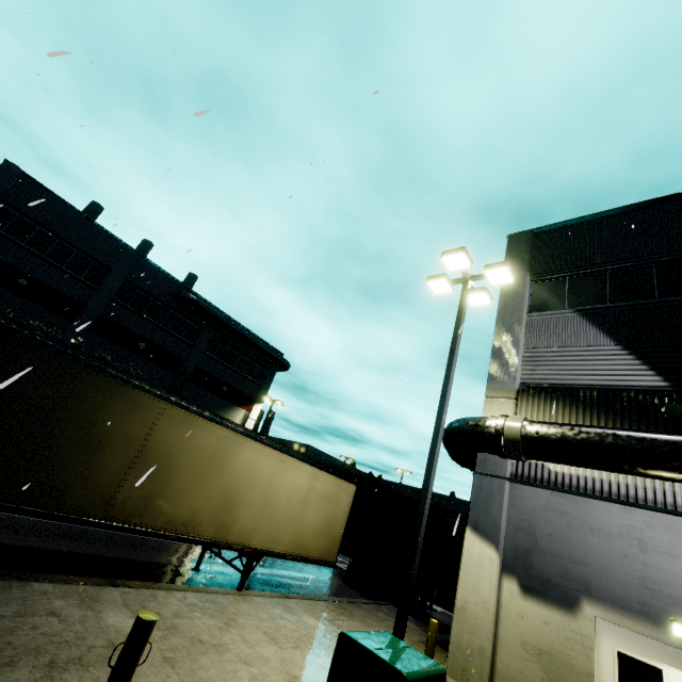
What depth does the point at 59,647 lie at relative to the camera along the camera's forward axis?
454 centimetres

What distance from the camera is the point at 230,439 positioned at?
886 centimetres

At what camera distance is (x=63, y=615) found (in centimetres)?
527

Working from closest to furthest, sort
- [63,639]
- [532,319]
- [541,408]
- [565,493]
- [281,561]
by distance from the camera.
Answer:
[63,639], [565,493], [541,408], [532,319], [281,561]

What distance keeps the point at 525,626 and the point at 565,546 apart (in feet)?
6.91

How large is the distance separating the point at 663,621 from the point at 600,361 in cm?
616

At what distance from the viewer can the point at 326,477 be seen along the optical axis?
11.3 meters

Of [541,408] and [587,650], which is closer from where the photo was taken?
[587,650]

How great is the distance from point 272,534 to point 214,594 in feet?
6.19

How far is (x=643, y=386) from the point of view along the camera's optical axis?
9.26 meters

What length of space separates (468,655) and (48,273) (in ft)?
96.6

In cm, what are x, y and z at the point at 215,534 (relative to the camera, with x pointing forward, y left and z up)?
(841, 309, -477)

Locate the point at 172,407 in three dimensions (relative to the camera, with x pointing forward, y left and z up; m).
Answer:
(7.82, 3.88, -1.53)

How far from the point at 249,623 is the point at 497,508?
6908 mm

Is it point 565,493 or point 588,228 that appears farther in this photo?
point 588,228

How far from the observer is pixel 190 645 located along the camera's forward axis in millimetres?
5699

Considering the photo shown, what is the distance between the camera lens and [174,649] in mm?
5418

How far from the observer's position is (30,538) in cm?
839

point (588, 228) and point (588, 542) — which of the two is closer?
point (588, 542)

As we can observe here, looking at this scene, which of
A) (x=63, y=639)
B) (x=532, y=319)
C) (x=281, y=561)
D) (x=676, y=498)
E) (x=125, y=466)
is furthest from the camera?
(x=281, y=561)

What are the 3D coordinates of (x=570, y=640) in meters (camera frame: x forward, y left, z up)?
(7.64, -5.15, -6.72)

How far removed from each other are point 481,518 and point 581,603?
103 inches

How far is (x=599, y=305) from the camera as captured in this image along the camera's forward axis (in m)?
11.1
